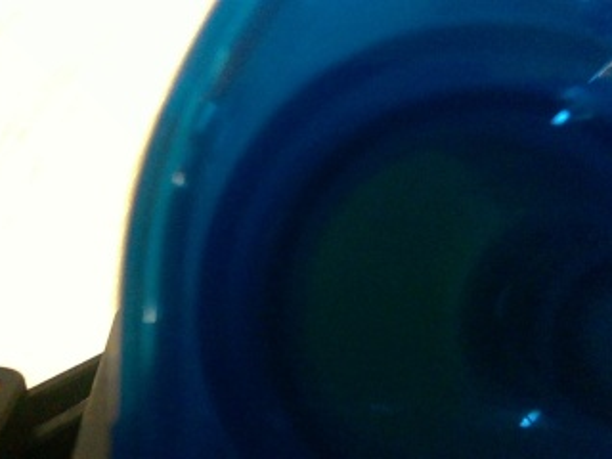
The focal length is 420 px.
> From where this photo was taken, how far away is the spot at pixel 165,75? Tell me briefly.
The spot at pixel 165,75 appears at a camera distance of 8.4 in.
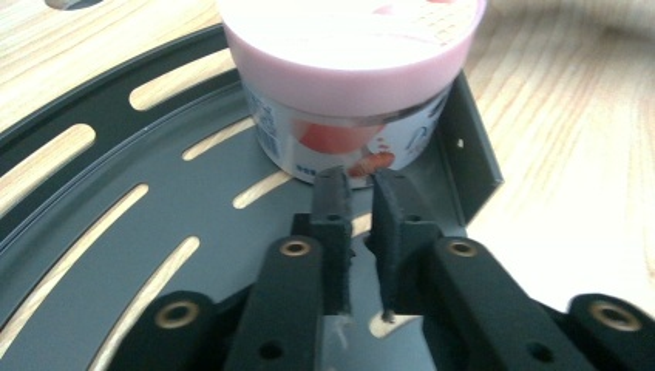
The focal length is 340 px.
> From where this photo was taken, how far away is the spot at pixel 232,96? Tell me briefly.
The spot at pixel 232,96 appears at a camera distance of 7.5 in.
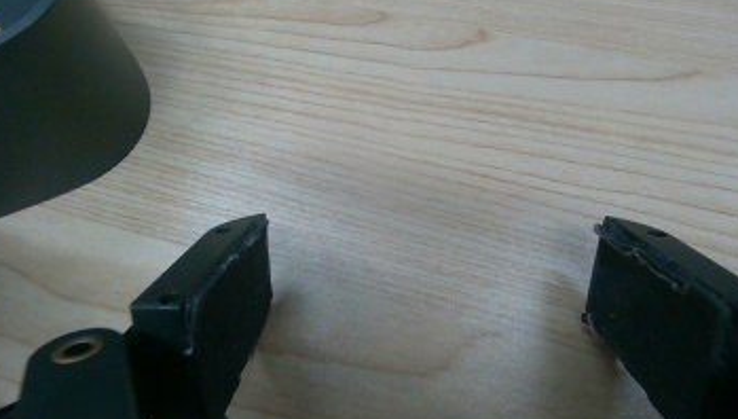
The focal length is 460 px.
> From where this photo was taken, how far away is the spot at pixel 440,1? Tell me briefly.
The spot at pixel 440,1 appears at a camera distance of 6.2 in.
